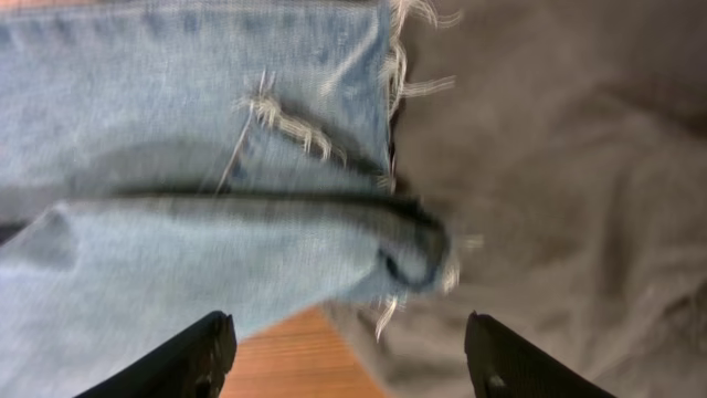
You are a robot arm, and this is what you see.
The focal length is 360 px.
- distance from camera to the grey garment at 554,153: 14.9 centimeters
- sideways offset of the grey garment at 554,153 from fingertips: 8.5 centimeters right
- tool tip to the jeans at 194,161: 11.7 centimeters
- Image up/down needed from the tool axis for the grey garment at 554,153: Up
